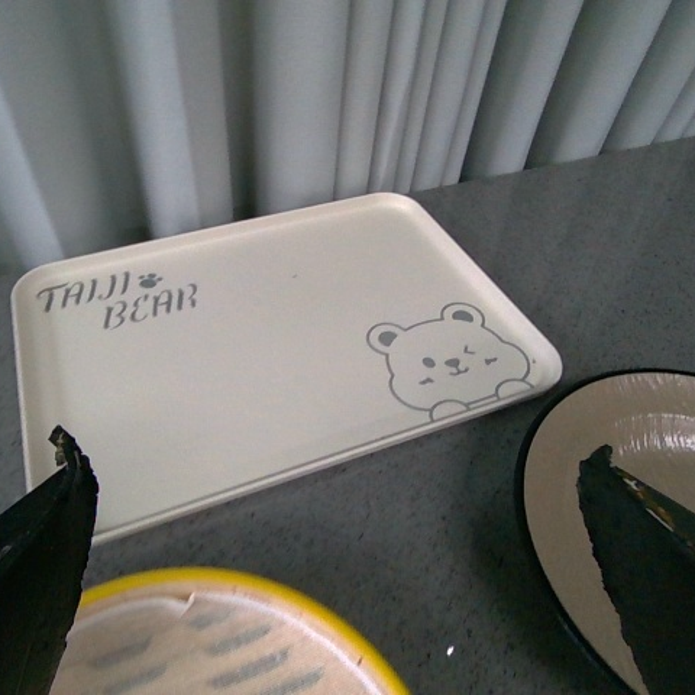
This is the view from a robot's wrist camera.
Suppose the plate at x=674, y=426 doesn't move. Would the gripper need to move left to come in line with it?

Nope

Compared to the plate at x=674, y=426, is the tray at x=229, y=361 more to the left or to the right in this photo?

Left

